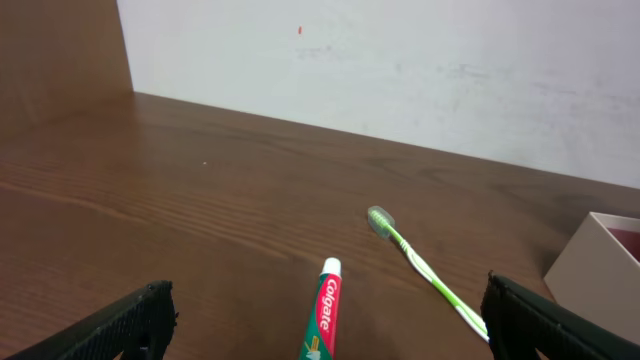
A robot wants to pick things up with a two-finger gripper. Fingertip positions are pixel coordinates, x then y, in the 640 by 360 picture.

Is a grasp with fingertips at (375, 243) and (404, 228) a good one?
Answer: Yes

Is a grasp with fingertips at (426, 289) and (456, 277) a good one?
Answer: No

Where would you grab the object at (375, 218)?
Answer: [[398, 269], [422, 255]]

